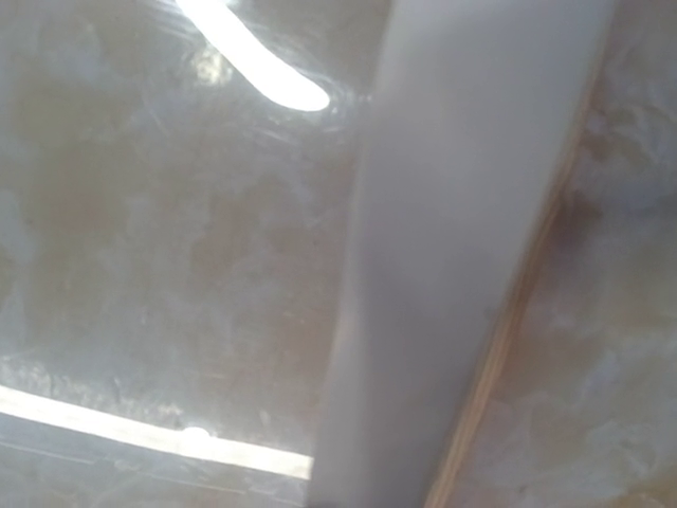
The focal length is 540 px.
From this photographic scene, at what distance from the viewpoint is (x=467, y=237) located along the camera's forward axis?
13.5cm

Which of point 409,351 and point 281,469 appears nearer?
point 409,351

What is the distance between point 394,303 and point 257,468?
7.9cm

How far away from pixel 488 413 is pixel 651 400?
58mm

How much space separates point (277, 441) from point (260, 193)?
3.16 inches

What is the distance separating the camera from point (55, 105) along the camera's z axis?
0.497ft

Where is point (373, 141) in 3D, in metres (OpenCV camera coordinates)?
(0.011, -0.030, 0.140)

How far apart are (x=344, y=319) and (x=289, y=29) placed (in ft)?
0.275

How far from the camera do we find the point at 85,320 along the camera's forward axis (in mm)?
164

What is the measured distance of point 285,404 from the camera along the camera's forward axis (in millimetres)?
167

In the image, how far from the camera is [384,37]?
0.474ft

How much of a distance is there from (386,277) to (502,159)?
43mm

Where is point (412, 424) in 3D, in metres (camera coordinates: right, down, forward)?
(0.021, 0.046, 0.142)

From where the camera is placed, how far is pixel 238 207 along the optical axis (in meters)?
0.156

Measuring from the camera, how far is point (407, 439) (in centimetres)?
14.3

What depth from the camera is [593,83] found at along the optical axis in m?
0.145

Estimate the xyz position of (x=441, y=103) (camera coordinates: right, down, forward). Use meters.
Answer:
(0.027, -0.038, 0.131)

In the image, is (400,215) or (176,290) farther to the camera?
(176,290)

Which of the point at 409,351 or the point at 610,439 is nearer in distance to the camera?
the point at 409,351

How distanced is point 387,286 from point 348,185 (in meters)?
0.033

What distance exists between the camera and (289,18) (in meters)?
0.145
